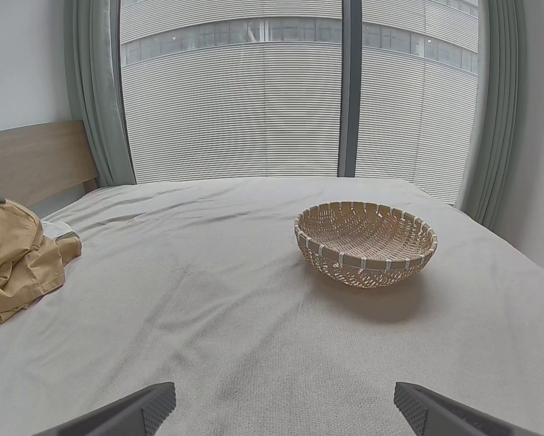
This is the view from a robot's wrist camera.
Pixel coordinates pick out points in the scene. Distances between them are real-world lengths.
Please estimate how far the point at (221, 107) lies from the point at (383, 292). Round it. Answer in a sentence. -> Measured in 3D, the distance from the point at (221, 107) to the point at (383, 292) is 5 ft.
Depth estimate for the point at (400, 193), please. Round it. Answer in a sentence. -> Relative to the camera, the point at (400, 193) sits at a depth of 3 ft.
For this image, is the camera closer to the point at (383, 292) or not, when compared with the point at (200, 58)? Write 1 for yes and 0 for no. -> 1
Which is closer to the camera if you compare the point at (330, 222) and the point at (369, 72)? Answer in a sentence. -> Comparing the point at (330, 222) with the point at (369, 72), the nearer to the camera is the point at (330, 222).
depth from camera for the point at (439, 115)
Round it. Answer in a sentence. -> The point at (439, 115) has a depth from the camera of 4 ft.
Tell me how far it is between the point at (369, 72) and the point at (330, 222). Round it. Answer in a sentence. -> The straight-line distance between the point at (369, 72) and the point at (330, 222) is 4 ft.
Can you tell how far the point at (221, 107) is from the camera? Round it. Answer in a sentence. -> The estimated depth of the point at (221, 107) from the camera is 5 ft.
